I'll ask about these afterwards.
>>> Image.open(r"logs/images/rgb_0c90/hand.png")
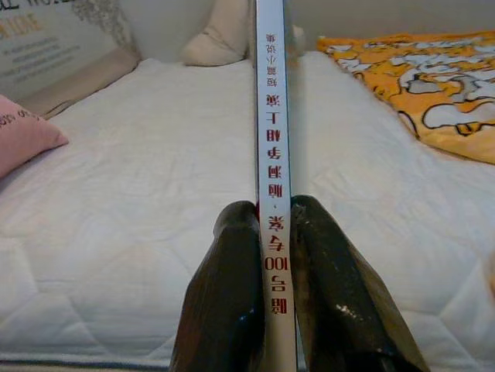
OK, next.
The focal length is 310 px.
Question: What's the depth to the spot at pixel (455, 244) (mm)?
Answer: 340

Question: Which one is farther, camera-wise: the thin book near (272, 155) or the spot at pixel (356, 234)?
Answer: spot at pixel (356, 234)

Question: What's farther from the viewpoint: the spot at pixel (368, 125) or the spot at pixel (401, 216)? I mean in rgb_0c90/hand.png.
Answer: spot at pixel (368, 125)

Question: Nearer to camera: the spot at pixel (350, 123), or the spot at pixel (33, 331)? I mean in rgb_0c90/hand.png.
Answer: spot at pixel (33, 331)

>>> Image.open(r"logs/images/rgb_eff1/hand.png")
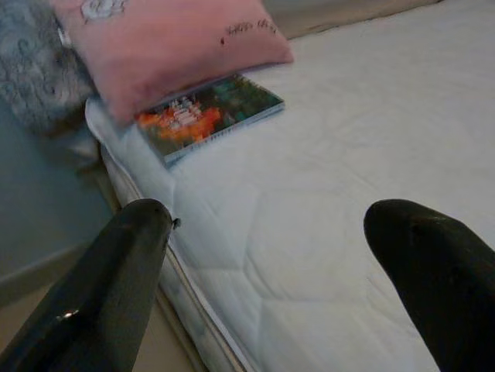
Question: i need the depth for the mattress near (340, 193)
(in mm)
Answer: 332

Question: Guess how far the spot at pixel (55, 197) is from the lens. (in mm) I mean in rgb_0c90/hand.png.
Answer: 461

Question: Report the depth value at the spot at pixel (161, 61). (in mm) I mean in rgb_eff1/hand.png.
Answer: 516

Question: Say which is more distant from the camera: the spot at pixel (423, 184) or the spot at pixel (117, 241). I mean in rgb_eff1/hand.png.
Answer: spot at pixel (423, 184)

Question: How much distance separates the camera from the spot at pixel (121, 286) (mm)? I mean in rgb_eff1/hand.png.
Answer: 66

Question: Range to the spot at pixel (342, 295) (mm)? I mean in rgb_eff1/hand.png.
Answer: 249

